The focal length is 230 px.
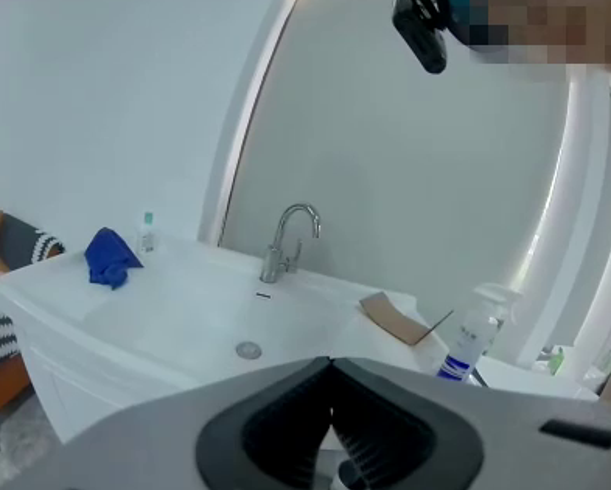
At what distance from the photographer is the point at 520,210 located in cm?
90.9

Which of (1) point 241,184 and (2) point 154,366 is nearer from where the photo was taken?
(2) point 154,366

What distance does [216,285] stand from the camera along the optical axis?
64.1 centimetres

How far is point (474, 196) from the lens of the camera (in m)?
0.893

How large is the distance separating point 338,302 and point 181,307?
43.5cm

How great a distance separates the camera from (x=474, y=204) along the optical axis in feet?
2.960

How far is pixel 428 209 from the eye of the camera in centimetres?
90.6

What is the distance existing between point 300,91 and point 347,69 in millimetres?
207

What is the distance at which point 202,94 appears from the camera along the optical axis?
0.647m

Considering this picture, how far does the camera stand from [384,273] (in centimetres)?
96.6

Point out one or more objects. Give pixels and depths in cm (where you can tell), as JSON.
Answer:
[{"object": "wall", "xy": [117, 53]}, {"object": "tall framed panel", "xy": [411, 131], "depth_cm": 83.2}]

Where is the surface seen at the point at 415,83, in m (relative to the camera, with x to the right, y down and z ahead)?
(0.440, -0.670, 0.784)

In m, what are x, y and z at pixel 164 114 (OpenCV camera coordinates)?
(-0.472, -0.424, 0.660)

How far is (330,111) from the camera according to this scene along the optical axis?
81.9 cm

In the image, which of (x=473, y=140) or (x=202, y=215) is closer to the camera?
(x=202, y=215)

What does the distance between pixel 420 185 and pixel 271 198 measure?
0.608 m

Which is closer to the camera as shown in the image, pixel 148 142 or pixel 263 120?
pixel 148 142

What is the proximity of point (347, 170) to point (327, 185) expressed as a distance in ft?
0.326
